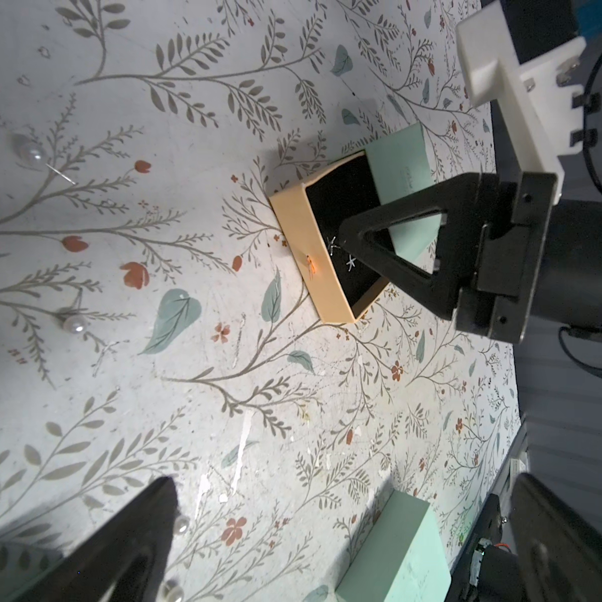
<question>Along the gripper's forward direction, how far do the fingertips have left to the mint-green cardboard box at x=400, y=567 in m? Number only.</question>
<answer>0.076</answer>
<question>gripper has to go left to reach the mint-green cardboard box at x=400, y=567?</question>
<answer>No.</answer>
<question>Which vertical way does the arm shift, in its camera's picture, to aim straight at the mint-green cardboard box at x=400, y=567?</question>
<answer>down</answer>
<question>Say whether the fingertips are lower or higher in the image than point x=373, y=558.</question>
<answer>Higher.</answer>
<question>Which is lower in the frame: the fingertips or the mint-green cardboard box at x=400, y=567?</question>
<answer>The mint-green cardboard box at x=400, y=567.</answer>
